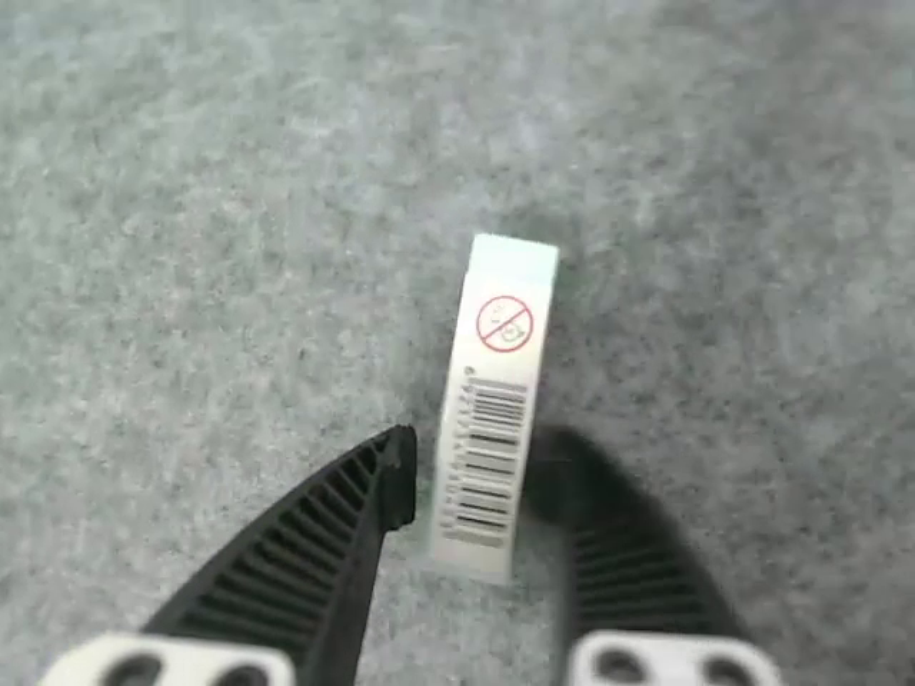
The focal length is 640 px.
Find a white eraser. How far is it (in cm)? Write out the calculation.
Location: (499, 372)
Edges: (463, 575), (514, 239)
Size in pixels = √((514 - 463)² + (575 - 239)²) = 340 px
Actual size ≈ 5.8 cm
Depth = focal length · actual size / size in pixels = 640 · 5.8 / 340 = 10.9 cm
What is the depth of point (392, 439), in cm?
11.4
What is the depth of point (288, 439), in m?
0.130
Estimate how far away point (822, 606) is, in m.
0.113
